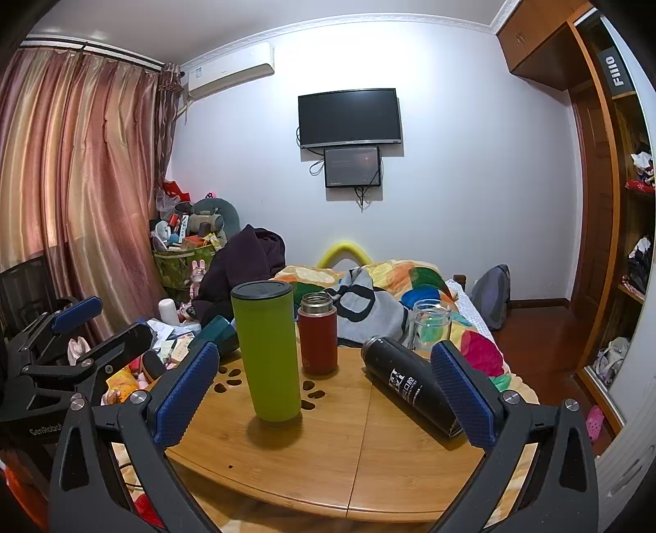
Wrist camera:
[INFO] the surface at (x=443, y=136) depth estimate: 1.5 metres.
[INFO] the surface at (x=274, y=181) ↔ the surface at (x=501, y=296) distance: 2.0 metres.
[INFO] larger camera distance the surface at (x=274, y=181) or the surface at (x=389, y=451): The surface at (x=274, y=181).
[INFO] the surface at (x=501, y=296) distance from viewpoint: 1.5 metres.
[INFO] estimated depth of the surface at (x=335, y=249): 2.0 metres.
[INFO] farther from lens, the surface at (x=149, y=416) or the surface at (x=236, y=423): The surface at (x=236, y=423).
